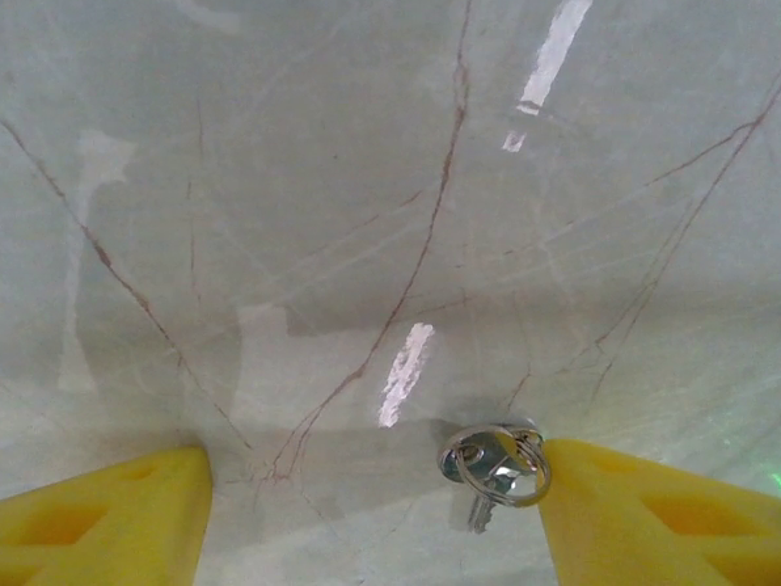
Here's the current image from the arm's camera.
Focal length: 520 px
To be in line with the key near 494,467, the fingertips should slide 0.023 metres to the right.
